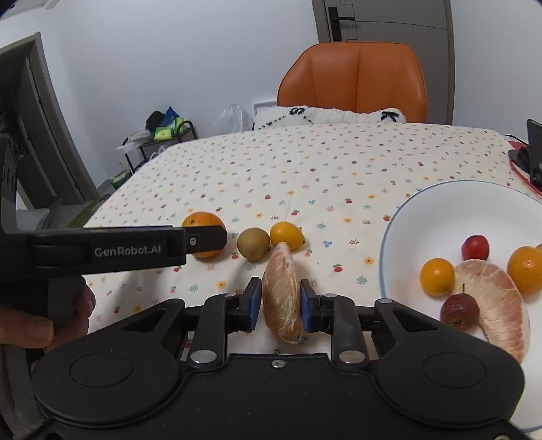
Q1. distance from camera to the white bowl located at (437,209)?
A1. 0.176 m

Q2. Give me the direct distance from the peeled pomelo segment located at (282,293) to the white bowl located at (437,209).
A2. 0.145 m

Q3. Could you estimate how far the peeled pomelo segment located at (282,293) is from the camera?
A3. 0.122 m

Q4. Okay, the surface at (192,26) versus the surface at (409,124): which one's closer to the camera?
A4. the surface at (409,124)

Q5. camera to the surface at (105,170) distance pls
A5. 2.230 m

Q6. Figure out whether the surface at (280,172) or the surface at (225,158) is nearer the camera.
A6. the surface at (280,172)

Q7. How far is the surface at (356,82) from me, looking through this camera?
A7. 0.660 m

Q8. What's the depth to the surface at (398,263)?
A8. 0.146 m

